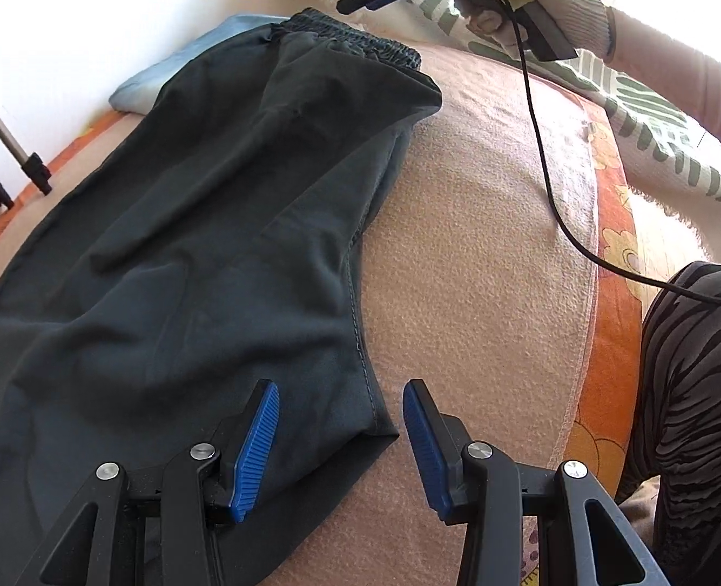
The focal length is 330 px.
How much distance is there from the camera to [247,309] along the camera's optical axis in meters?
0.14

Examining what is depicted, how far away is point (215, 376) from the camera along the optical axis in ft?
0.43

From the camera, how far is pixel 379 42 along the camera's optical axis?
225 millimetres

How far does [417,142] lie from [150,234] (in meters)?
0.20

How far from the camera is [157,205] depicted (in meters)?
0.17

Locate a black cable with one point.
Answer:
[552, 202]

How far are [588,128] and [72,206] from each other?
0.53 metres

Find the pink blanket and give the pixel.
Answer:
[482, 267]

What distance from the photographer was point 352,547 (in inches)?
3.99

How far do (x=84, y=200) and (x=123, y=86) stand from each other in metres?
0.24

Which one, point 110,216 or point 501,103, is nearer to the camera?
point 110,216

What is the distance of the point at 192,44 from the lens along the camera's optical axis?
32.7 cm

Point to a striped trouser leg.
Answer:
(699, 402)

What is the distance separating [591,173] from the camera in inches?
9.28

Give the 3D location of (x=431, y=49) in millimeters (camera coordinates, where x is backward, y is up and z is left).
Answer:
(-392, 363, -112)

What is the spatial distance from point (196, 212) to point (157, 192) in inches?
1.59

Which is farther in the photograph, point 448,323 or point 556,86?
point 556,86

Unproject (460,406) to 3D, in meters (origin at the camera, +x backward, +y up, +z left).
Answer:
(-0.134, -0.049, -0.044)

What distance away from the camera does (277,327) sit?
0.459ft

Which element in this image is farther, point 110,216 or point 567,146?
point 567,146
